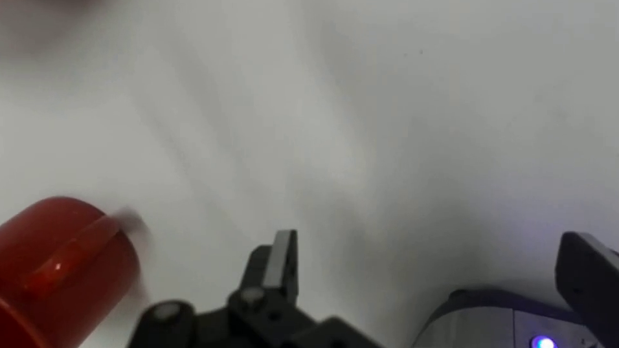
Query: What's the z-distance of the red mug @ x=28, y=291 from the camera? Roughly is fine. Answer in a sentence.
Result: The red mug @ x=28, y=291 is at a depth of 24 cm.
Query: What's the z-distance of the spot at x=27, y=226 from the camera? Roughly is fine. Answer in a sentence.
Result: The spot at x=27, y=226 is at a depth of 27 cm.
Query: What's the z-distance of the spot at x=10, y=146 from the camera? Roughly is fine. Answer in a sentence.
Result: The spot at x=10, y=146 is at a depth of 30 cm.
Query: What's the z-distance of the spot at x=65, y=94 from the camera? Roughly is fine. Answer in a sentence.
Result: The spot at x=65, y=94 is at a depth of 26 cm.
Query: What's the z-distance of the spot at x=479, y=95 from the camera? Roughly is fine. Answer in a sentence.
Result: The spot at x=479, y=95 is at a depth of 19 cm.
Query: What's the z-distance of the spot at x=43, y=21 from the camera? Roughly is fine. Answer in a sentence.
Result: The spot at x=43, y=21 is at a depth of 25 cm.
